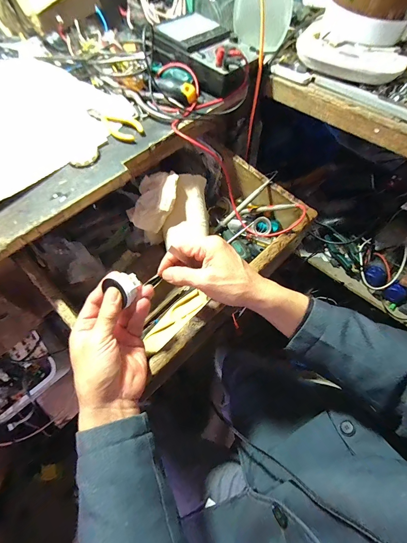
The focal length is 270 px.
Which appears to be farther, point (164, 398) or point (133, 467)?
point (164, 398)

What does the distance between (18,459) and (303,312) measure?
1058 millimetres

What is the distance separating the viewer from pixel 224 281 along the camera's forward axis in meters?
0.314

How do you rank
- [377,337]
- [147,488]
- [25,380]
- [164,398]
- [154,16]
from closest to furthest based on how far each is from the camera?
[147,488], [377,337], [154,16], [25,380], [164,398]

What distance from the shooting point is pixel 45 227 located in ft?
1.089

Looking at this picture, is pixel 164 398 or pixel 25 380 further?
pixel 164 398

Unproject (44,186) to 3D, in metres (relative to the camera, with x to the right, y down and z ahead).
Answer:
(-0.206, -0.109, 0.351)

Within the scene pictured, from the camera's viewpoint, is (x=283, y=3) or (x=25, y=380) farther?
(x=25, y=380)

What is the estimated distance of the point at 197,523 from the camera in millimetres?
405

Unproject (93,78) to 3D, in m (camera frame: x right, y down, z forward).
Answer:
(-0.180, -0.315, 0.442)

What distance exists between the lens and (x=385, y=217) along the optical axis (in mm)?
699

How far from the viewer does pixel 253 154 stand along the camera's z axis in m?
0.633

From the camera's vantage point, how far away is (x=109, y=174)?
14.22 inches

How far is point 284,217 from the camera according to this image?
0.493 meters

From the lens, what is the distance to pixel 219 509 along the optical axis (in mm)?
414

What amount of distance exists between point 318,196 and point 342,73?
38.2 centimetres

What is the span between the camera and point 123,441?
10.58 inches

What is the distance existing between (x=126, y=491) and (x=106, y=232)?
381 millimetres

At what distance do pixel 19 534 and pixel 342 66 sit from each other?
4.062ft

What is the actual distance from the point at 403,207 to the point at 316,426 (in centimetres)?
50.0

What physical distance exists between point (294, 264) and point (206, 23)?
678 millimetres

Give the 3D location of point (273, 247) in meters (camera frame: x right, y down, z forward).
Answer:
(0.108, -0.036, 0.414)

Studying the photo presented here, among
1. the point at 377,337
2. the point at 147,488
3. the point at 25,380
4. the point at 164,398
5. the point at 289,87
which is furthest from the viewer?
the point at 164,398
